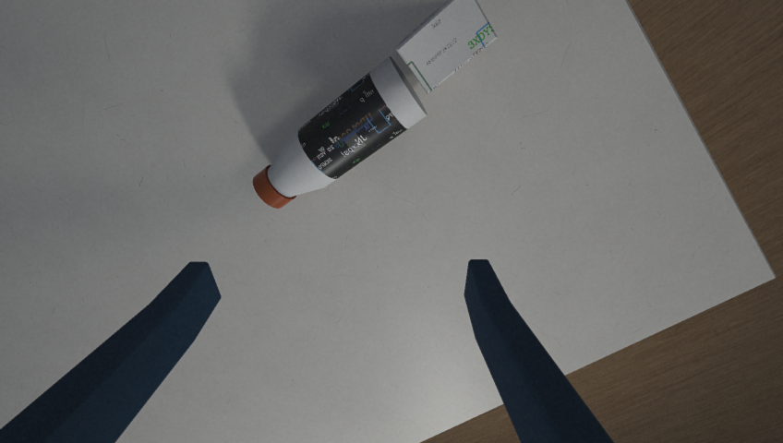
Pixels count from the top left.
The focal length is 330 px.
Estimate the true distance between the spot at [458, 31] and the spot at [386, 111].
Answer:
Around 66 millimeters.
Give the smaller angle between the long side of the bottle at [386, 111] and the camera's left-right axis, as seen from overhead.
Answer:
Around 36°.
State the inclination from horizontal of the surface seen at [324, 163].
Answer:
Around 13°.
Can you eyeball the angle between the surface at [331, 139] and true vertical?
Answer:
Around 76°.
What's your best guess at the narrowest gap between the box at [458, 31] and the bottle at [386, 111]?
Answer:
Around 8 millimeters.
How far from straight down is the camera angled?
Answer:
Around 30°.
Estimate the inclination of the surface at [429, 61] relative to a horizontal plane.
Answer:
Around 0°.
